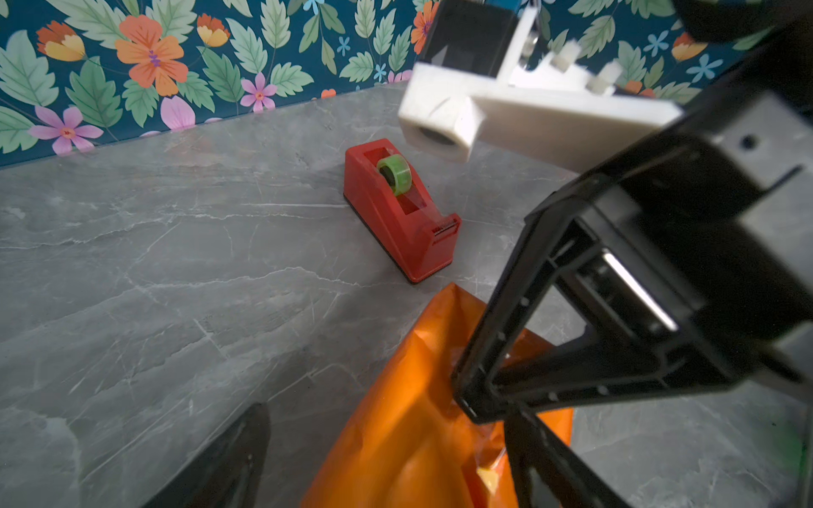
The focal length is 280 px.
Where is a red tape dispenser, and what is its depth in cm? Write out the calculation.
Location: (385, 191)
Endpoints: (354, 147), (447, 265)
Size in pixels = sqrt((447 - 354)**2 + (265 - 147)**2) = 150 px
True size ~ 16.2 cm
Distance from the camera = focal length * true size / size in pixels = 280 * 16.2 / 150 = 30.2 cm
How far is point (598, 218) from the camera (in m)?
0.083
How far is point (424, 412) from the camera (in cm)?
11.3
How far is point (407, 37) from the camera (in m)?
0.569
